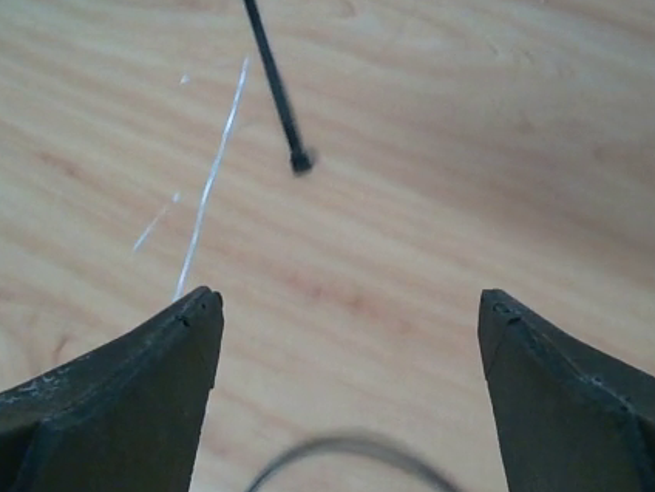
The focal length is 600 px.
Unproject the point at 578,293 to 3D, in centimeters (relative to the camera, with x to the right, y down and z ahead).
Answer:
(9.4, 1.8, 22.2)

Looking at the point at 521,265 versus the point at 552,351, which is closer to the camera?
the point at 552,351

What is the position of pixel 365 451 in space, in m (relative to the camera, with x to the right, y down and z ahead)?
(0.015, 0.079, 0.235)

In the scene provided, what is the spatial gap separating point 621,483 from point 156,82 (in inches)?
9.92

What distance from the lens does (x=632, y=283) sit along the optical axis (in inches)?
8.58

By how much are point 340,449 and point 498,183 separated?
0.12 metres

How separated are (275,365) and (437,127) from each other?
0.382ft

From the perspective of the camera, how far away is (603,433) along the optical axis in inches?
3.00

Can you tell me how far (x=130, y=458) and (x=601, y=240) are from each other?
18.9cm

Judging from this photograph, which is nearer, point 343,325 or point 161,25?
point 343,325

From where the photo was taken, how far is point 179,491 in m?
0.12

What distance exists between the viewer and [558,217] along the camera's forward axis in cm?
22.6

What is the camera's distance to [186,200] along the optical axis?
0.26 metres

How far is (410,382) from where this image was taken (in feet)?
0.77

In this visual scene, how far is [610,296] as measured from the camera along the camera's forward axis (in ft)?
0.72

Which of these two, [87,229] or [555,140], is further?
[87,229]

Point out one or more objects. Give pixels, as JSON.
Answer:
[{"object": "zip tie", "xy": [257, 27]}]

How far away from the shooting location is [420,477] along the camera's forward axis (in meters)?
0.23
